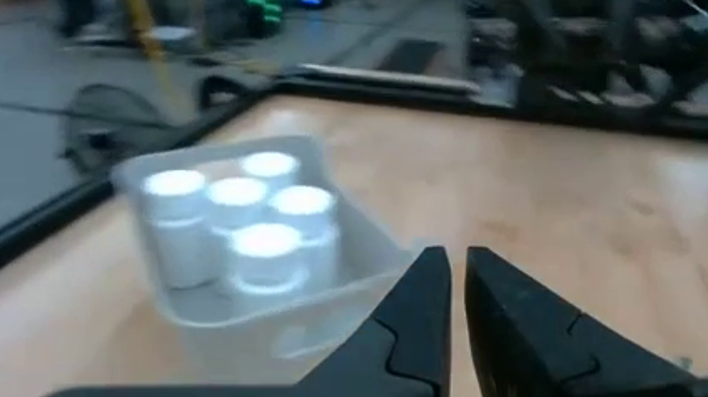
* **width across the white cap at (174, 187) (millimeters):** 34
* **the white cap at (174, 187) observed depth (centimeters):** 33.9
